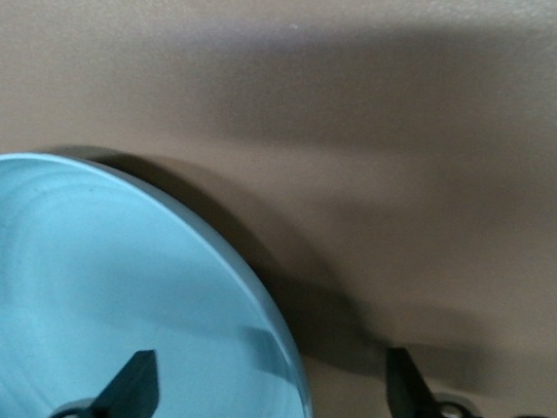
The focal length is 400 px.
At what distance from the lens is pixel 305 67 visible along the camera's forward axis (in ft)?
0.412

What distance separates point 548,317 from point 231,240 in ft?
0.376

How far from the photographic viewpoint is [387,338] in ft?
0.489

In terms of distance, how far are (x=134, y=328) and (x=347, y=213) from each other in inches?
4.83

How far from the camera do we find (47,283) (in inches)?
8.09

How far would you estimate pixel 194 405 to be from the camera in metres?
0.196

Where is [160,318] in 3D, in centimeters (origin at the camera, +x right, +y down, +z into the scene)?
(-5.4, 5.0, 18.4)

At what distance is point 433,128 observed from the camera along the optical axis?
0.388 feet

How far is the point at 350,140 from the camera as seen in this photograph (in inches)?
5.05

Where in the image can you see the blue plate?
(103, 281)

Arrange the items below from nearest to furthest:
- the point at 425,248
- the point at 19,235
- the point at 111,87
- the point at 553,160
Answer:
the point at 553,160
the point at 425,248
the point at 111,87
the point at 19,235

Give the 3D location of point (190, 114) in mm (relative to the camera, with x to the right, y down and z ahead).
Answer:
(-32, -34, 146)

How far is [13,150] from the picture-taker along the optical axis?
18.6 cm

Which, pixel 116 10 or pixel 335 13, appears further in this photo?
pixel 116 10

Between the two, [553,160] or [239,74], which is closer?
[553,160]

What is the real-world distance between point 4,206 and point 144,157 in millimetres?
77

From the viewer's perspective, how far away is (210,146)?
0.148 m

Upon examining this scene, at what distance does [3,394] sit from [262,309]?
0.185 m
